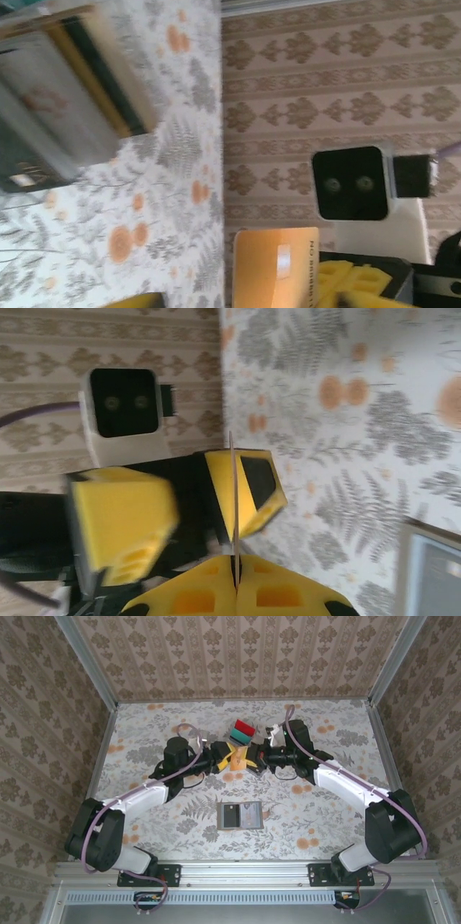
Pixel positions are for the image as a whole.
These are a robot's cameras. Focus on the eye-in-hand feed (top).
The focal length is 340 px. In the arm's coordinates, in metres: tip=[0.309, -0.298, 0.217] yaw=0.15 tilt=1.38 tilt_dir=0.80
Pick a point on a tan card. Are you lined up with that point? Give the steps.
Tan card: pixel (269, 287)
Spot straight below the gripper: (247, 307)
Error right in the image ~ 0.008 m
Error up in the image ~ 0.004 m
Image right, in the arm's axes = (cos(yaw), sin(yaw)) = (cos(0.15), sin(0.15)) = (0.989, 0.149)
Image up, in the arm's axes = (-sin(yaw), cos(yaw)) = (-0.149, 0.989)
Move = error right * image right + error up * image up = 0.008 * (0.989, 0.149) + 0.004 * (-0.149, 0.989) = (0.007, 0.005) m
Target = tip + move = (0.309, -0.298) + (0.007, 0.005) = (0.316, -0.293) m
Length of the move = sqrt(0.007**2 + 0.005**2) = 0.009 m
Lined up (within 0.02 m)? 0.009 < 0.02, so yes
